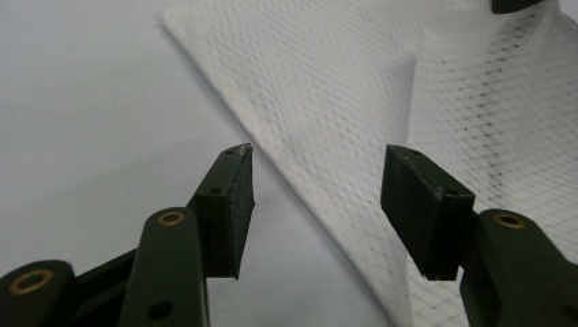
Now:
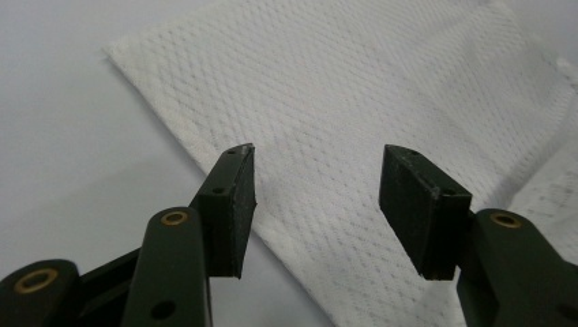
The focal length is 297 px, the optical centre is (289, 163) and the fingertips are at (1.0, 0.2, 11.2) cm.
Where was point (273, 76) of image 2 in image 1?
[301, 52]
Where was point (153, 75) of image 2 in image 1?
[200, 38]
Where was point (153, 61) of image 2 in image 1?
[201, 28]
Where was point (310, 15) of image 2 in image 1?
[336, 4]
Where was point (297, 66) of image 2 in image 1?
[323, 45]
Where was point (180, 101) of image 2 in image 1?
[224, 63]
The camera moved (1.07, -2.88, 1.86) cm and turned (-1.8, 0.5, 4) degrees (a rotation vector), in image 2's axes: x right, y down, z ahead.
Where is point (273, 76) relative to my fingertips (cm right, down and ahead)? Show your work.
Same point in image 1: (301, 52)
Lens distortion: small
Corrected for the turn = (301, 52) rotated by (1.8, -0.5, -4) degrees = (290, 41)
Parallax in y = 41 - 76 = -35 px
Pixels from centre = 41 - 163 = -122 px
Depth = (focal length * move down - pixels from centre * move ahead) / parallax = (297 * (-2.88) - (-122) * 1.86) / (-35) = (-855.36 - (-226.92)) / (-35) = -628.44 / (-35) = 18.0 cm
Right of the camera = (x - centre x) * depth / focal length = (273 - 289) * 18.0 / 297 = -1.0 cm
Down from the camera = (y - centre y) * depth / focal length = (76 - 163) * 18.0 / 297 = -5.3 cm
Offset = (right, down, depth) - fingertips = (-1.0, -5.3, 18.0) - (1.0, 0.2, 11.2) = (-2.0, -5.5, 6.8) cm
Between the fingers? no
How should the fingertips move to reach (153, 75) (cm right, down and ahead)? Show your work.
Same point in image 1: (200, 38)
Lens distortion: small
Corrected for the turn = (200, 38) rotated by (1.8, -0.5, -4) degrees = (187, 33)
Parallax in y = 33 - 75 = -42 px
Pixels from centre = 33 - 163 = -130 px
Depth = (focal length * move down - pixels from centre * move ahead) / parallax = (297 * (-2.88) - (-130) * 1.86) / (-42) = (-855.36 - (-241.8)) / (-42) = -613.56 / (-42) = 14.6 cm
Right of the camera = (x - centre x) * depth / focal length = (153 - 289) * 14.6 / 297 = -6.7 cm
Down from the camera = (y - centre y) * depth / focal length = (75 - 163) * 14.6 / 297 = -4.3 cm
Offset = (right, down, depth) - fingertips = (-6.7, -4.3, 14.6) - (1.0, 0.2, 11.2) = (-7.7, -4.5, 3.4) cm
Between the fingers? no
